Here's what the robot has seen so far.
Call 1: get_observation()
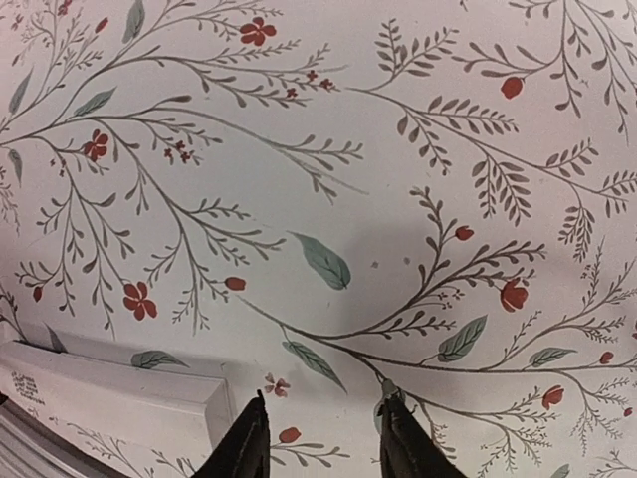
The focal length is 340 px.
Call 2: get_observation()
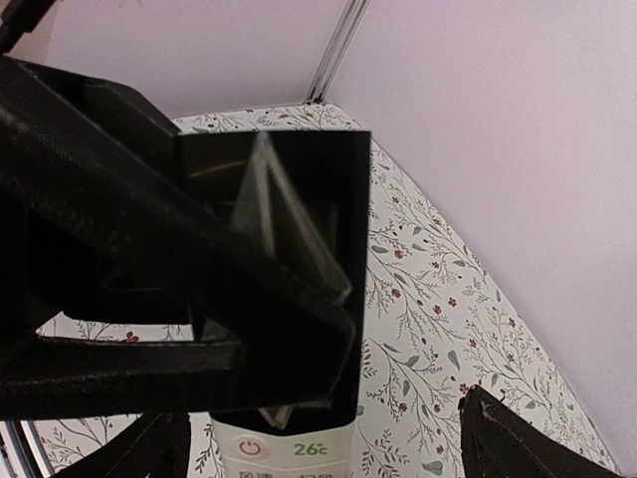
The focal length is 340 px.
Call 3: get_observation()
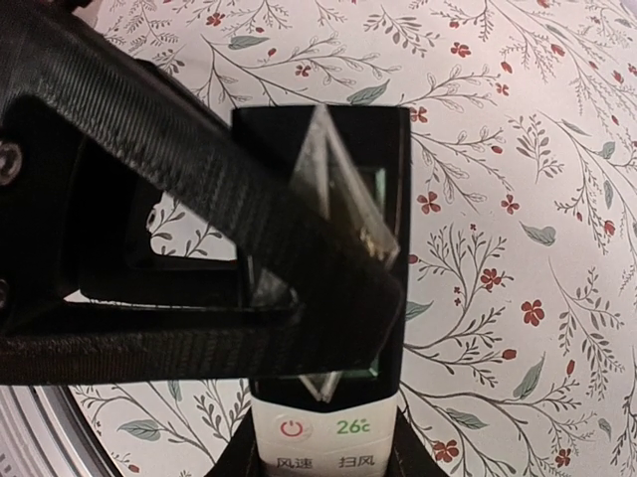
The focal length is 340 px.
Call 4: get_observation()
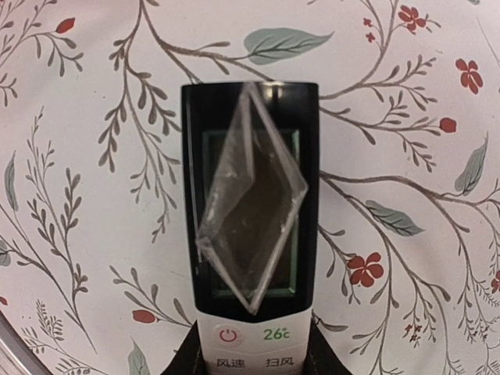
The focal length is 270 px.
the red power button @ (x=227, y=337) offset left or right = 0.7 centimeters left
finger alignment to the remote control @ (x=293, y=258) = 0.7 centimeters right, then 5.0 centimeters up
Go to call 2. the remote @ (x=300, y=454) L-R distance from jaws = 0.5 centimeters left
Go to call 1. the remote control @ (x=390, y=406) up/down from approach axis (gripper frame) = 1.0 centimeters up
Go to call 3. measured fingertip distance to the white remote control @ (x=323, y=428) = 4.0 centimeters
